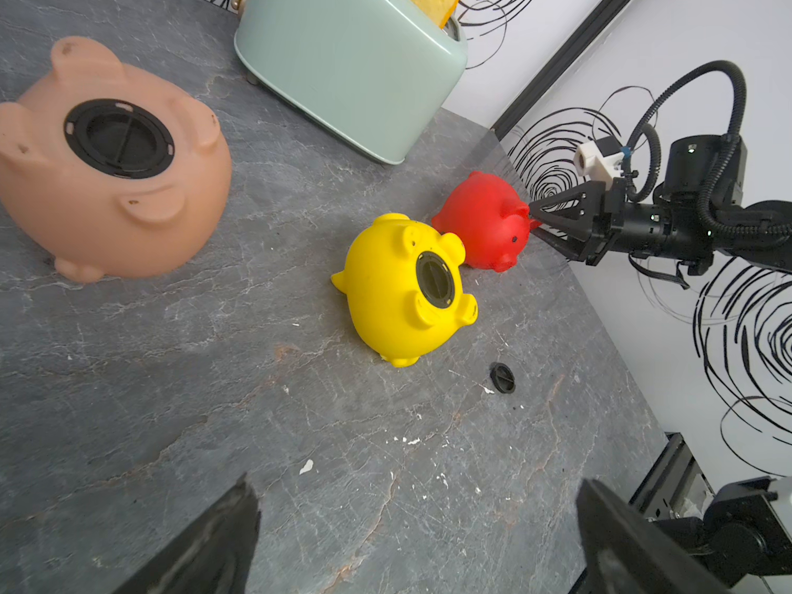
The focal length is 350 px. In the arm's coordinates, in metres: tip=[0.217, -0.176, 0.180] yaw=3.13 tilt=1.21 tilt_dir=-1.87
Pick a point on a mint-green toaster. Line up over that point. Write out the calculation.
Mint-green toaster: at (336, 41)
Spot straight below the gripper: (236, 539)
Error right in the image ≈ -0.041 m, after correcting for the viewing angle (in raw pixels, the point is right of the landing spot)
Error up in the image ≈ 0.392 m
Image right, in the arm's axes = (cos(yaw), sin(yaw)) = (cos(3.13), sin(3.13)) = (-1.000, 0.012)
Image up, in the arm's axes = (-sin(yaw), cos(yaw)) = (-0.012, -1.000)
Move = error right × image right + error up × image up = -0.041 × (-1.000, 0.012) + 0.392 × (-0.012, -1.000) = (0.036, -0.392) m
Target = tip + move = (0.217, -0.176) + (0.036, -0.392) = (0.253, -0.568) m
Distance to move = √(0.036² + (-0.392)²) = 0.394 m
Lined up already (within 0.02 m)? 0.394 ≥ 0.02, so no
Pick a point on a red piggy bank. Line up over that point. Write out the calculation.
Red piggy bank: at (483, 214)
Spot straight below the gripper: (236, 539)
Error right in the image ≈ 0.171 m
Error up in the image ≈ 0.304 m
Image right, in the arm's axes = (cos(yaw), sin(yaw)) = (cos(3.13), sin(3.13)) = (-1.000, 0.012)
Image up, in the arm's axes = (-sin(yaw), cos(yaw)) = (-0.012, -1.000)
Move = error right × image right + error up × image up = 0.171 × (-1.000, 0.012) + 0.304 × (-0.012, -1.000) = (-0.175, -0.302) m
Target = tip + move = (0.217, -0.176) + (-0.175, -0.302) = (0.042, -0.478) m
Distance to move = √((-0.175)² + (-0.302)²) = 0.349 m
Lined up already (within 0.02 m)? 0.349 ≥ 0.02, so no
